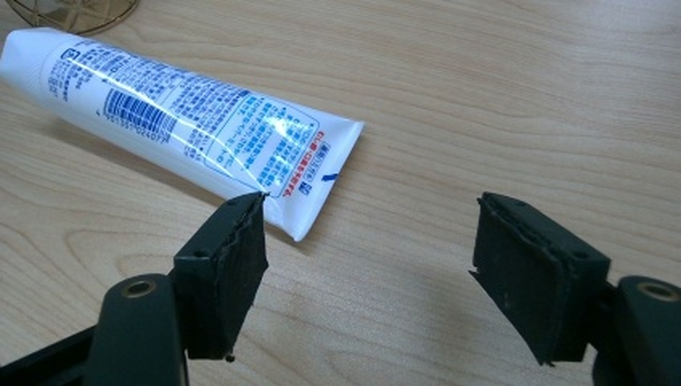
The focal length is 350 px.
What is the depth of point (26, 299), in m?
0.129
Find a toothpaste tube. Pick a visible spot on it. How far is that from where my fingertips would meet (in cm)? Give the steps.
Where the fingertips would meet: pixel (367, 213), depth ~ 11.2 cm
Toothpaste tube: pixel (246, 142), depth ~ 13.6 cm
Ahead = object depth - fingertip depth = 13.6 - 11.2 = 2.4 cm
Right of the fingertips ~ -4.5 cm
Down from the fingertips ~ -2.6 cm
Straight-line distance = sqrt(ahead**2 + right**2 + down**2) = sqrt(2.4**2 + (-4.5)**2 + (-2.6)**2) = 5.7 cm
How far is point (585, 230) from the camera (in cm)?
13.2
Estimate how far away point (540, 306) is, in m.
0.071
